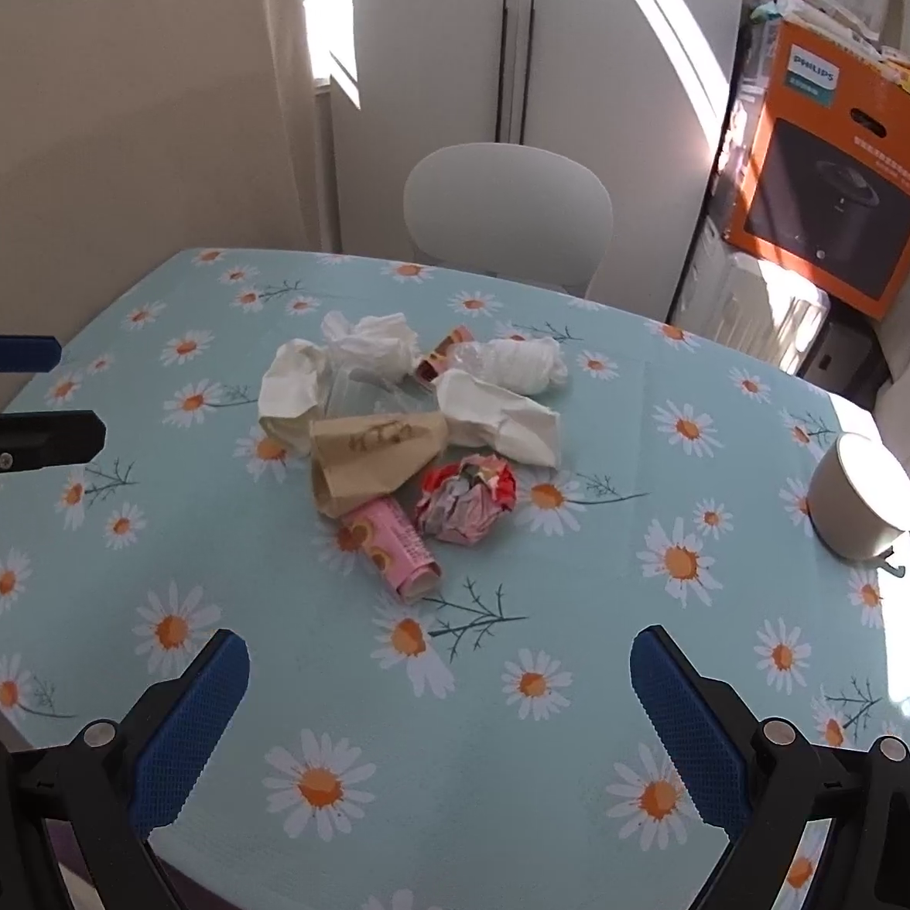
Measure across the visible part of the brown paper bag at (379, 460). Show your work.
True size ≈ 5.0 cm
Edges: (376, 414), (382, 494)
Apparent size = √((382 - 376)² + (494 - 414)²) = 80 px
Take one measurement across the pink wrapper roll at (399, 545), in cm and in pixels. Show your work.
True size ≈ 2.9 cm
Edges: (374, 562), (417, 533)
Apparent size = √((417 - 374)² + (562 - 533)²) = 52 px
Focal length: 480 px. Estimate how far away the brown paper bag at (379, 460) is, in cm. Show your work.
Depth = focal length × true size / apparent size = 480 × 5.0 / 80 = 30.0 cm
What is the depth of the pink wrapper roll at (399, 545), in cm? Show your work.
Depth = focal length × true size / apparent size = 480 × 2.9 / 52 = 26.8 cm
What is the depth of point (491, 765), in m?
0.221
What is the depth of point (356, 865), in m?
0.187
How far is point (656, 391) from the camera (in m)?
0.390
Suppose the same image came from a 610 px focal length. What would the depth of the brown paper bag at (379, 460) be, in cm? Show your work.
Depth = focal length × true size / apparent size = 610 × 5.0 / 80 = 38.1 cm
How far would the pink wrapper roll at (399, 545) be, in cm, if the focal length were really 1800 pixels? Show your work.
Depth = focal length × true size / apparent size = 1800 × 2.9 / 52 = 100.4 cm
